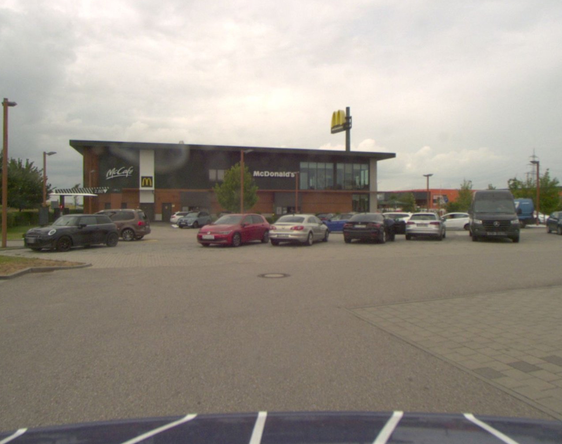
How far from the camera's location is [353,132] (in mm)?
72801

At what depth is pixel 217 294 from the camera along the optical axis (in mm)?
7784

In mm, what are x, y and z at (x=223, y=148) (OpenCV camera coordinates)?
(-7128, -8880, 47847)

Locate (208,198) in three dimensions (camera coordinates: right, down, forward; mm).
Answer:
(-8990, -2884, 48235)

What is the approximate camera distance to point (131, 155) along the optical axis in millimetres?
46244

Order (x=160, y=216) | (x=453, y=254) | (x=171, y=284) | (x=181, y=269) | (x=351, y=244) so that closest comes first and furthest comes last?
(x=171, y=284) < (x=181, y=269) < (x=453, y=254) < (x=351, y=244) < (x=160, y=216)

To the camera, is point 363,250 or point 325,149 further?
point 325,149

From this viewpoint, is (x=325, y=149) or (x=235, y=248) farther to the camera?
(x=325, y=149)

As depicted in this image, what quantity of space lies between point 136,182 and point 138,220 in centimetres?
2831

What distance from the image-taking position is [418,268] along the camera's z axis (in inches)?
419

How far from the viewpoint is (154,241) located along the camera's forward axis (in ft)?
68.9

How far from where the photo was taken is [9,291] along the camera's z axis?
8235 mm

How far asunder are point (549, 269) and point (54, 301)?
1115cm

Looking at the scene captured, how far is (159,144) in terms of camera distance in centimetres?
4555

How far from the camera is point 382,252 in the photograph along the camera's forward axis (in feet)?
50.1

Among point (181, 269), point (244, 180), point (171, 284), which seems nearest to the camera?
point (171, 284)

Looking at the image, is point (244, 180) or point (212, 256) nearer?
point (212, 256)

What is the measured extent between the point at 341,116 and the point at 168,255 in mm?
65427

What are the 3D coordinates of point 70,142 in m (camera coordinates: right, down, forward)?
(-22.99, -8.65, 42.38)

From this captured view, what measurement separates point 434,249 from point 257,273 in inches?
366

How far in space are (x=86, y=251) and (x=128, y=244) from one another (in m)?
3.58

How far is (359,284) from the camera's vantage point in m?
8.45

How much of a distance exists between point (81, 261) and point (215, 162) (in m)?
37.4
